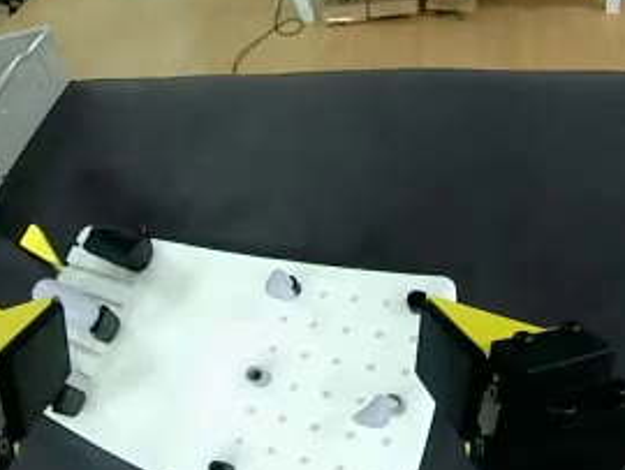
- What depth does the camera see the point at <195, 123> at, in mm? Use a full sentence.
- The point at <195, 123> has a depth from the camera of 429 mm.
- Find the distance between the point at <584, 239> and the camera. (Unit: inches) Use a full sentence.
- The distance between the lens and the point at <584, 239> is 10.6 in.
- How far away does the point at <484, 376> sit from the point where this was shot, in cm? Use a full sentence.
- The point at <484, 376> sits 8.3 cm from the camera.
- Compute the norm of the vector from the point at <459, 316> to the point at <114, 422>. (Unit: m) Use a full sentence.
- The point at <459, 316> and the point at <114, 422> sit about 0.267 m from each other.
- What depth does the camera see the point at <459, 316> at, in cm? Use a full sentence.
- From the lens, the point at <459, 316> is about 9.9 cm away.
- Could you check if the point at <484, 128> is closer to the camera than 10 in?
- No
